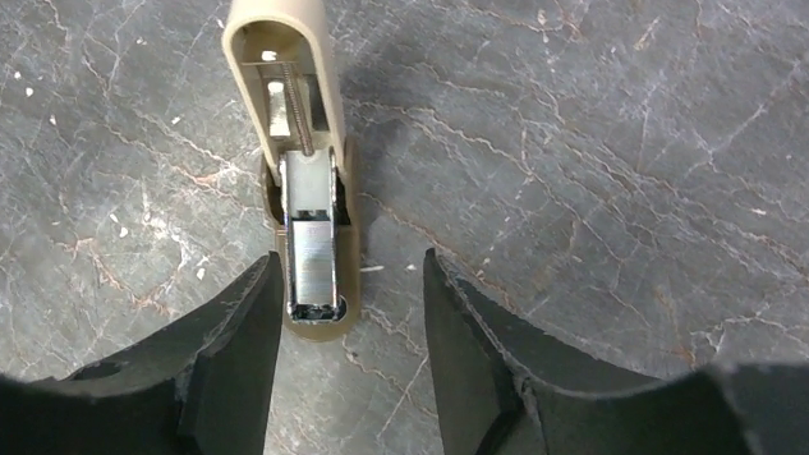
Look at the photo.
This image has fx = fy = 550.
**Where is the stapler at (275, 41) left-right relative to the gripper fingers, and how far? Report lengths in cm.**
Left 1.7 centimeters

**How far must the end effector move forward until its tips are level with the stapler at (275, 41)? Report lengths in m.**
0.026 meters

